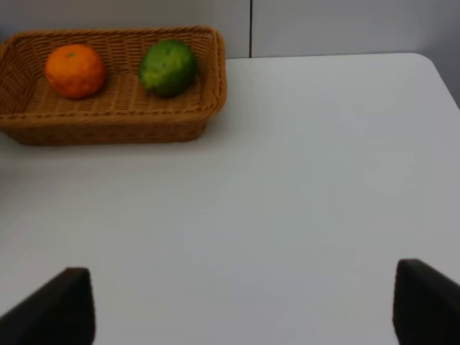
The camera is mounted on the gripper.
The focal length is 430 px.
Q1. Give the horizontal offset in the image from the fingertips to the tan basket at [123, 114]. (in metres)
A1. From here, 0.122 m left.

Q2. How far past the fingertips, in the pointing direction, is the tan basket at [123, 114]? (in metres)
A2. Still 0.382 m.

